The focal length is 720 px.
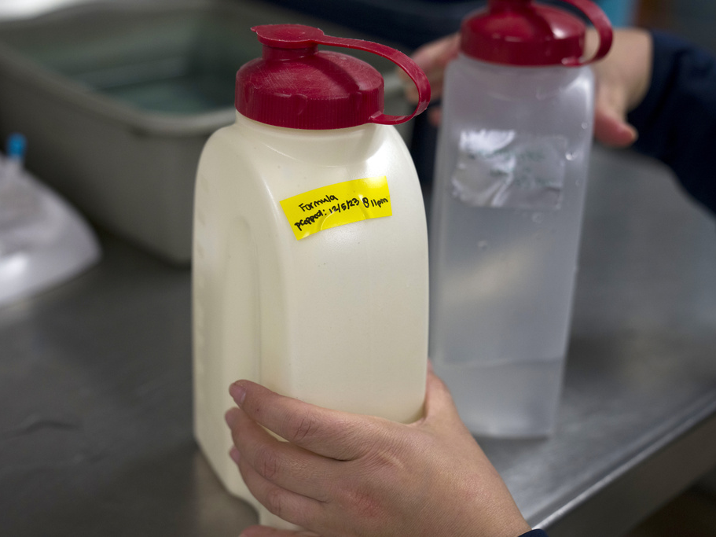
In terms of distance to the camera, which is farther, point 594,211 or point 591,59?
point 594,211

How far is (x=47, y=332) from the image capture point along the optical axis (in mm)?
884

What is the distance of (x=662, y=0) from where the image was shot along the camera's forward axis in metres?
4.06

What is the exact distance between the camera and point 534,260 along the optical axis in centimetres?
68

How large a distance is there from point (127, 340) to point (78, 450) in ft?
0.67

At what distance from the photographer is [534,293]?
2.28ft

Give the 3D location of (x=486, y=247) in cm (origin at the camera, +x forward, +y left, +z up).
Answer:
(69, -12, 2)

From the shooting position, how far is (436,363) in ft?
2.45

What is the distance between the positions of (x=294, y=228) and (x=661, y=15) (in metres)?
4.18

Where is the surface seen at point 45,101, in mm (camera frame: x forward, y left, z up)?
(1056, 457, 245)

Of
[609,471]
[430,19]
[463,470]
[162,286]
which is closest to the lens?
[463,470]

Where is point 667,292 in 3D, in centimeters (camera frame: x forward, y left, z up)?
(104, -45, -4)

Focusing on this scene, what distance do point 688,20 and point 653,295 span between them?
3.59m

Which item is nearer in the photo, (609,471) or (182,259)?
(609,471)

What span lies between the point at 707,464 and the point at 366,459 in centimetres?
49

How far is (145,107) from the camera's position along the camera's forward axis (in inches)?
52.5

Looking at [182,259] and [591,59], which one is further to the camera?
[182,259]

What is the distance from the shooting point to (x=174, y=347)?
2.89ft

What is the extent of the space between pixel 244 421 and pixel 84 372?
0.34 metres

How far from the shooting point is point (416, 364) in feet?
1.87

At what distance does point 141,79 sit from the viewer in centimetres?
143

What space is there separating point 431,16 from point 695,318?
0.63 m

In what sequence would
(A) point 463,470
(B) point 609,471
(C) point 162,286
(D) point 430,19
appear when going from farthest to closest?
(D) point 430,19
(C) point 162,286
(B) point 609,471
(A) point 463,470
